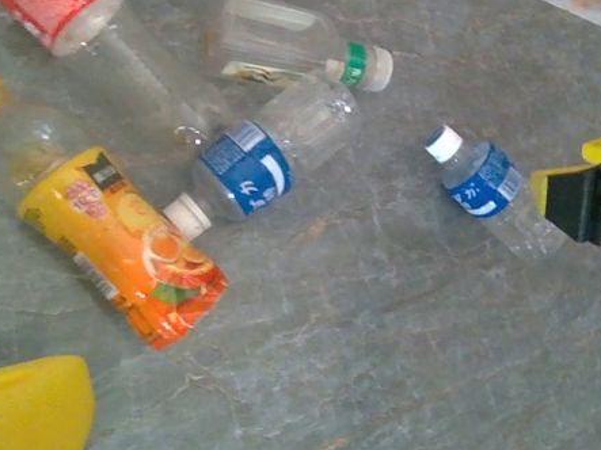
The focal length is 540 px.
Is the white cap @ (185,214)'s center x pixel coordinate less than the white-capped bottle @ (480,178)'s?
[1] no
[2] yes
[2] yes
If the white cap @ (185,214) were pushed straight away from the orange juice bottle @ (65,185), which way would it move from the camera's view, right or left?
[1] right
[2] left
[1] right
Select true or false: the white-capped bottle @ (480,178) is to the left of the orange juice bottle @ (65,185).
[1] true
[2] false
[2] false
